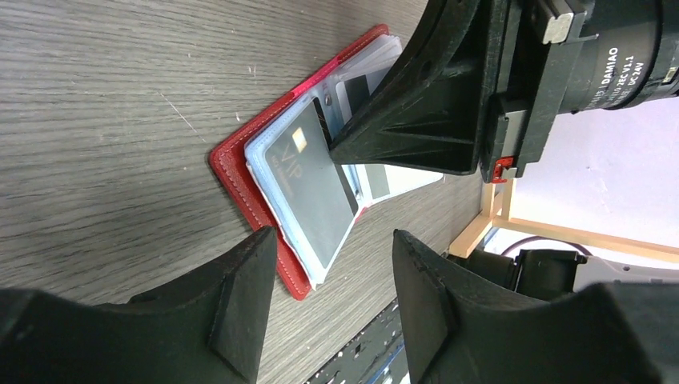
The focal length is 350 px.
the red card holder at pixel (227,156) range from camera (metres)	0.15
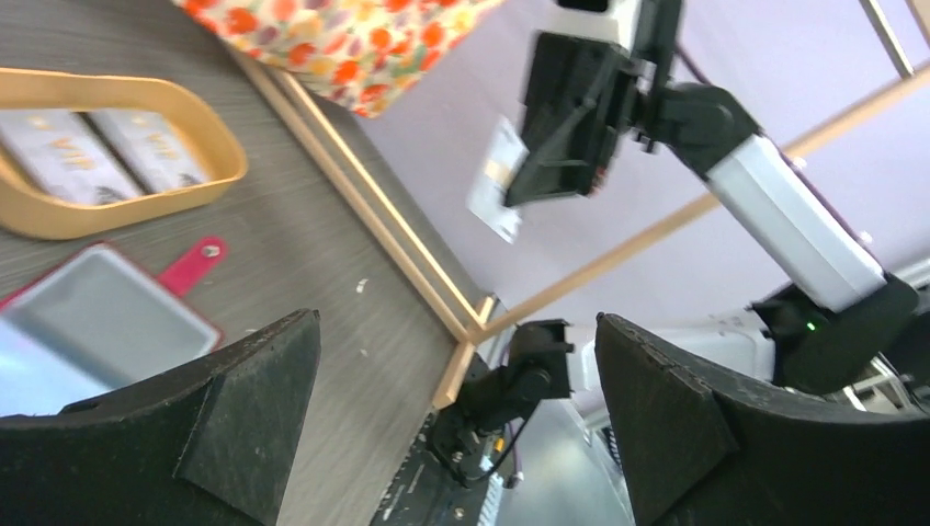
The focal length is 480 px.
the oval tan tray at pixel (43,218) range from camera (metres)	0.27
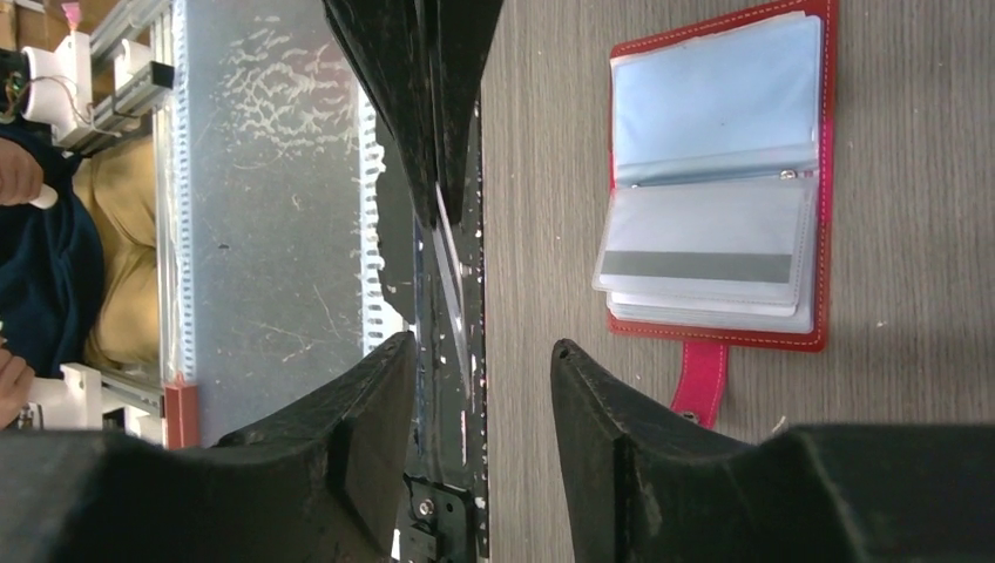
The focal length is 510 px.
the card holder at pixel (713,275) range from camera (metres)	0.23
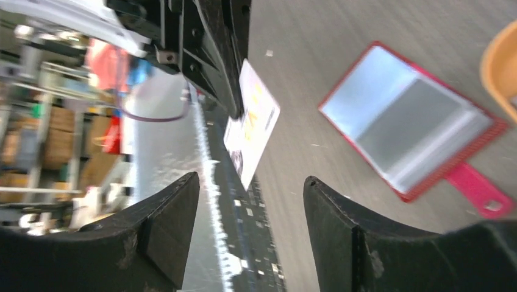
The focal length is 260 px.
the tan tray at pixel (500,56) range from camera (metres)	0.20
